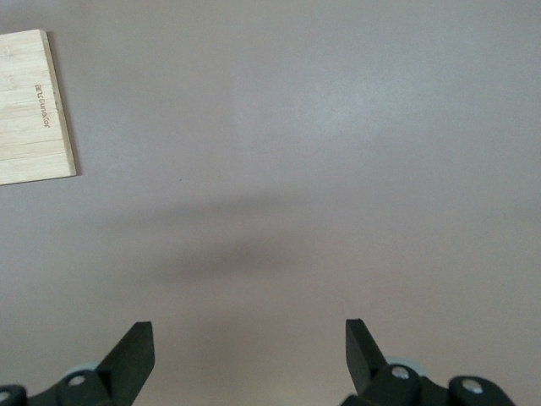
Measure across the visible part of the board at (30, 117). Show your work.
Physical span ≈ 23.6 cm
Endpoints: (19, 32), (38, 179)
Span in pixels = √((38 - 19)² + (179 - 32)²) = 148 px
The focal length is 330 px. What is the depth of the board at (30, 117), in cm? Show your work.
Distance from the camera = focal length × physical span / span in pixels = 330 × 23.6 / 148 = 52.6 cm
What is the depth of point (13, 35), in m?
0.523
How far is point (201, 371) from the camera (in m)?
0.625
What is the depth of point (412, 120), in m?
0.515
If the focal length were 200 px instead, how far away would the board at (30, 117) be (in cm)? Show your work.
Distance from the camera = focal length × physical span / span in pixels = 200 × 23.6 / 148 = 31.9 cm
